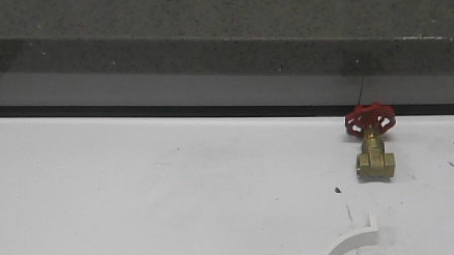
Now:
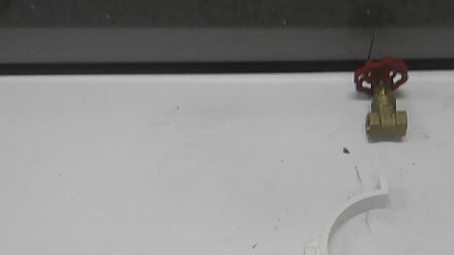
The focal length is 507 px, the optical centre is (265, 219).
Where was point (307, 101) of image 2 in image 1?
[301, 143]
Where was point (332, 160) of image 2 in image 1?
[324, 199]
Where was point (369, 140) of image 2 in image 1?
[359, 180]
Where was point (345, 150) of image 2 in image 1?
[337, 190]
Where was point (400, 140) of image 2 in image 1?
[389, 180]
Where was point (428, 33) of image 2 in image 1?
[414, 81]
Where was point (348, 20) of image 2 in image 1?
[339, 69]
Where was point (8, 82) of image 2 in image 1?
[17, 123]
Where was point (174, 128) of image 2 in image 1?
[174, 167]
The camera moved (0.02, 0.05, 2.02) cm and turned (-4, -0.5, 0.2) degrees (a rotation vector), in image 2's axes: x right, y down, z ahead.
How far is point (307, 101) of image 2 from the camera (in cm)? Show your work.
Match in image 1: (301, 143)
Lens distortion: small
Corrected for the turn = (301, 143) rotated by (4, 0.5, -0.2) degrees = (306, 106)
Shift in y = 106 - 101 = 5 px, too small to triangulate
Depth ~ 50.8 cm
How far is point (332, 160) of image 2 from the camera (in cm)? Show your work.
Match in image 1: (324, 199)
Lens distortion: small
Corrected for the turn = (324, 199) rotated by (4, 0.5, -0.2) degrees = (329, 163)
Shift in x = 329 - 332 = -3 px, too small to triangulate
Depth ~ 46.3 cm
